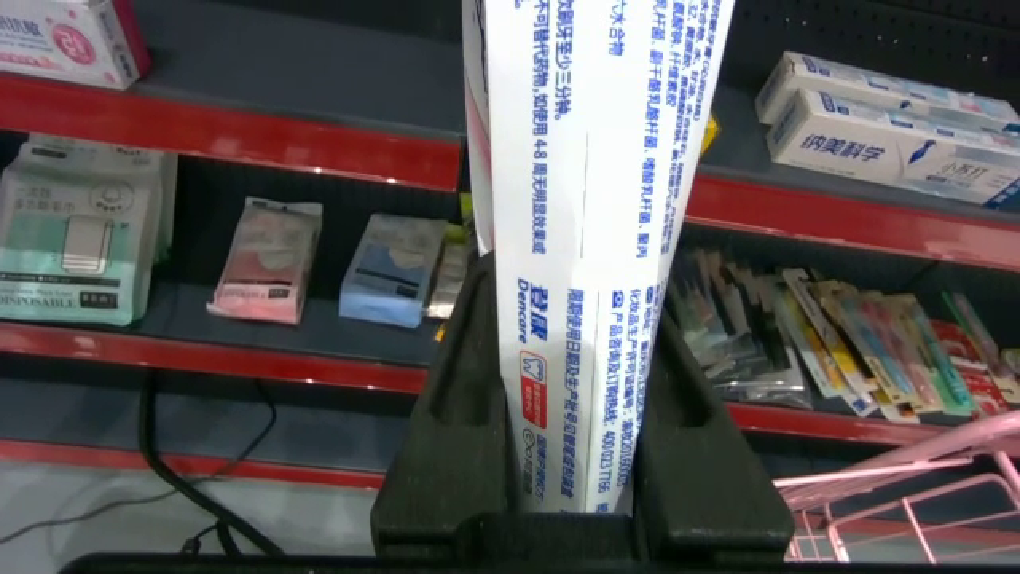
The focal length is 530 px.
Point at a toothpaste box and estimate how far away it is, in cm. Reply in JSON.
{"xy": [837, 136], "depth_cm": 43.5}
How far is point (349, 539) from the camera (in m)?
1.049
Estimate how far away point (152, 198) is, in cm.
74.5
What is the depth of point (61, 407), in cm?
101.6
